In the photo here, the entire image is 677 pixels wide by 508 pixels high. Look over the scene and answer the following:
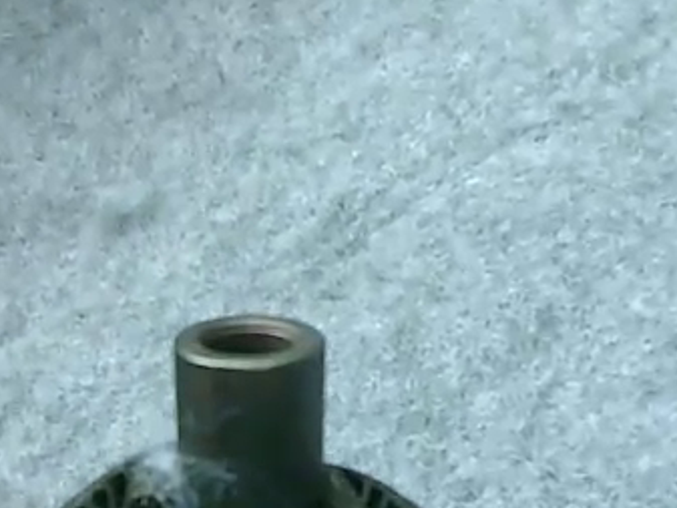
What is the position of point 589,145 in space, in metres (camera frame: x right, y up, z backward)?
(0.053, 0.023, -0.196)

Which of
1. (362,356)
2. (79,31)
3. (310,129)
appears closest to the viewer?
(362,356)

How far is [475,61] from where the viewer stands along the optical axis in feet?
0.694

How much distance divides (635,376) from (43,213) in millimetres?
146

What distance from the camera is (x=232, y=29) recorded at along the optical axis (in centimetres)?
23.4

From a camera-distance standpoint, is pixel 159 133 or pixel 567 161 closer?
pixel 567 161

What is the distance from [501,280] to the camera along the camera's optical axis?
190 mm

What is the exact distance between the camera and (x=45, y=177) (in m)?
0.232

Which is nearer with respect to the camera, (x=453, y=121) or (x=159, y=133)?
(x=453, y=121)

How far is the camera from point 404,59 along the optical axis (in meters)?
0.217

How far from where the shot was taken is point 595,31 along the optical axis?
206 mm

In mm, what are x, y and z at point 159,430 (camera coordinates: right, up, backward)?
(-40, -39, -198)

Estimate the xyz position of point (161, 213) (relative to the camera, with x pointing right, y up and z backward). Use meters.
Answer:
(-0.043, 0.010, -0.219)

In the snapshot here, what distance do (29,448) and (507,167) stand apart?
12.5 cm

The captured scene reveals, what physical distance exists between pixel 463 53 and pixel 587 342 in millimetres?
74

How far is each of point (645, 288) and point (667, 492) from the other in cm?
4.0

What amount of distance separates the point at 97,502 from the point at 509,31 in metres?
0.149

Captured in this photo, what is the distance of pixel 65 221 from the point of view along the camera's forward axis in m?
0.226

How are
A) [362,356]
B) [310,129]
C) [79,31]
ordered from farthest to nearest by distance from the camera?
[79,31]
[310,129]
[362,356]

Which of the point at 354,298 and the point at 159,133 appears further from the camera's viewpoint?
the point at 159,133

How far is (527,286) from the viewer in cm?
18.8

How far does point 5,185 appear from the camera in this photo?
0.235m

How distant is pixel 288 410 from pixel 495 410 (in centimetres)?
9.0
